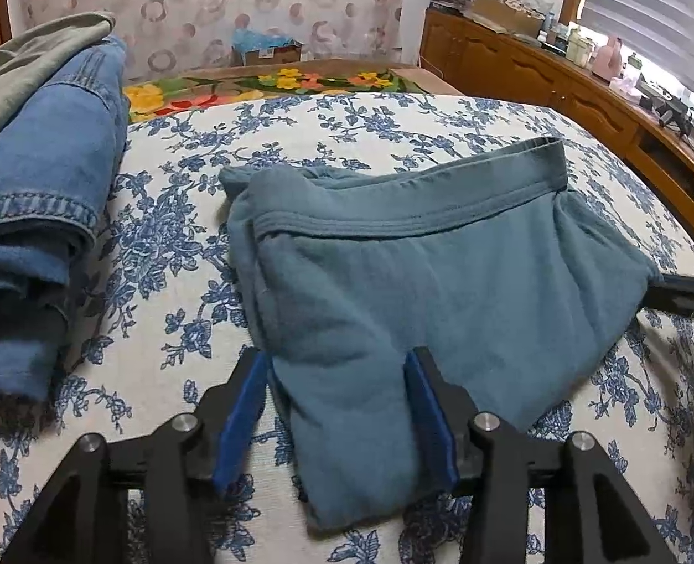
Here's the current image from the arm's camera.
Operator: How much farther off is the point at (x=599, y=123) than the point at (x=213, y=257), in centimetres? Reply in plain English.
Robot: The range offset of the point at (x=599, y=123) beyond the point at (x=213, y=257) is 77.6 centimeters.
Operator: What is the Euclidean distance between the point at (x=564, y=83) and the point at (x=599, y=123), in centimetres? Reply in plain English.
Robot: The distance of the point at (x=564, y=83) from the point at (x=599, y=123) is about 23.9 centimeters.
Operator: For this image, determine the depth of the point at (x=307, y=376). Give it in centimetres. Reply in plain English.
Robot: The point at (x=307, y=376) sits 11.1 centimeters from the camera.
